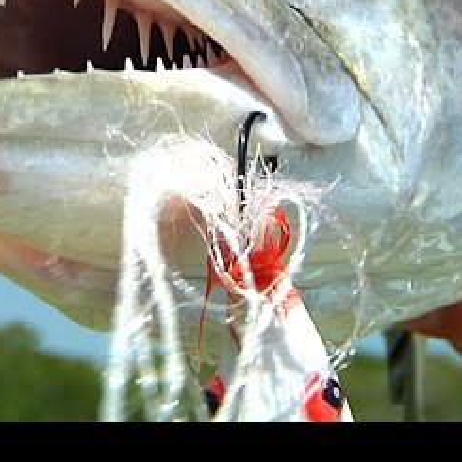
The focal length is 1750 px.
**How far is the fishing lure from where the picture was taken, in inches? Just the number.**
10.7

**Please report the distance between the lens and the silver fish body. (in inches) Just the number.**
12.3

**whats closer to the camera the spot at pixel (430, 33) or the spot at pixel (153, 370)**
spot at pixel (153, 370)

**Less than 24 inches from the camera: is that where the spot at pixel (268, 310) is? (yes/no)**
Yes

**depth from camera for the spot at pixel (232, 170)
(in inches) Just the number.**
11.5

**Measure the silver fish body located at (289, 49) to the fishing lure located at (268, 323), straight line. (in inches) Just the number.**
2.3

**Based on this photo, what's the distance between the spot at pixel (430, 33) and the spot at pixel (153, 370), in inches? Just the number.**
4.9

